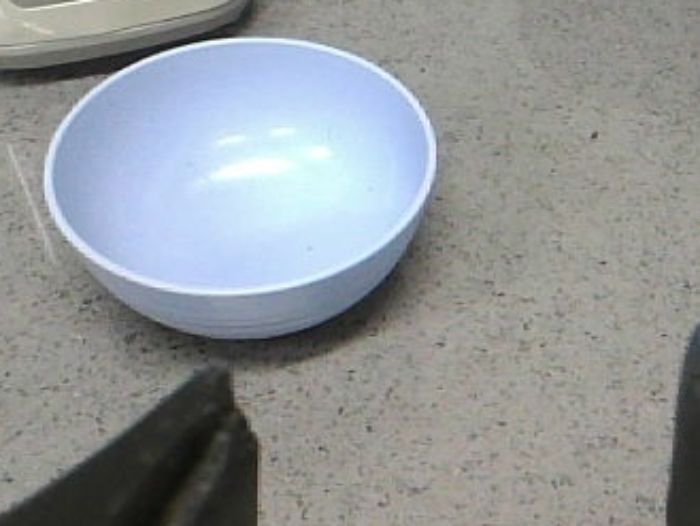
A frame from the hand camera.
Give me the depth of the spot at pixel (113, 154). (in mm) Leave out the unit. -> 403
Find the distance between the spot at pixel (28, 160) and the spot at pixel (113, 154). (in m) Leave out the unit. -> 0.071
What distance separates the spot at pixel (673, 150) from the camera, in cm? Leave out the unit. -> 45.2
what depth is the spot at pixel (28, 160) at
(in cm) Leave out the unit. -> 45.8
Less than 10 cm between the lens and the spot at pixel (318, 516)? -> No
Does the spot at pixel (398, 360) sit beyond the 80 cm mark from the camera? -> No
